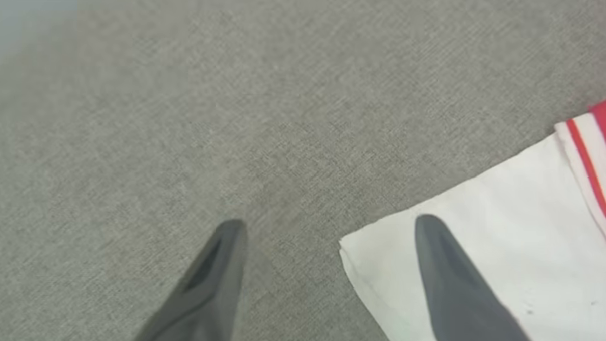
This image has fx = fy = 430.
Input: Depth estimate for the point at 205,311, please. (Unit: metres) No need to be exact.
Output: Looks like 0.08 m.
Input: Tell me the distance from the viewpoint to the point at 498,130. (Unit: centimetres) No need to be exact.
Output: It's 20 cm away.
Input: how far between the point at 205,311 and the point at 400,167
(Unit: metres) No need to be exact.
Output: They're about 0.14 m apart.
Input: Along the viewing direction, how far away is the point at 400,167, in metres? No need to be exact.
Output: Roughly 0.20 m.
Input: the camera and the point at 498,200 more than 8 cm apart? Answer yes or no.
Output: Yes.
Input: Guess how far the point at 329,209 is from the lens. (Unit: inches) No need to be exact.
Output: 8 in from the camera.
